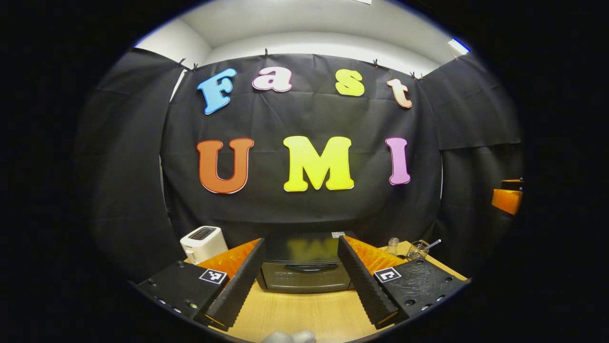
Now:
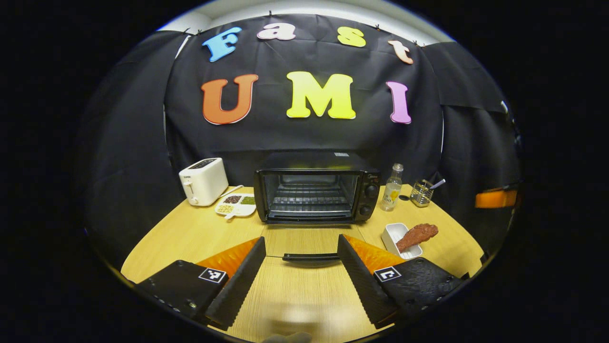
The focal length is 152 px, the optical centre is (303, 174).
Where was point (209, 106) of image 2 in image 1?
[206, 171]
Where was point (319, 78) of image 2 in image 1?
[316, 143]
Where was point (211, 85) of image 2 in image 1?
[207, 146]
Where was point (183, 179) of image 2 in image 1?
[185, 247]
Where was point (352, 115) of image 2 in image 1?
[350, 185]
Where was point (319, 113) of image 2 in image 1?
[317, 186]
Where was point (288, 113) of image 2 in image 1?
[285, 187]
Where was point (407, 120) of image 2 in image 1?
[406, 179]
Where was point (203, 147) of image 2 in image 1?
[202, 213]
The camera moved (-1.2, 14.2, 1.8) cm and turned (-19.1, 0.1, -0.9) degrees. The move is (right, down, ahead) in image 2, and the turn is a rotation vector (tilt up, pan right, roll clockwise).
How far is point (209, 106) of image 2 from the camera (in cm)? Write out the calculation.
Same point in image 1: (206, 171)
Lens distortion: too large to triangulate
Estimated depth ≈ 54.8 cm
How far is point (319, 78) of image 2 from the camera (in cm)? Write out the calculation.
Same point in image 1: (316, 143)
Lens distortion: too large to triangulate
Estimated depth ≈ 57.9 cm
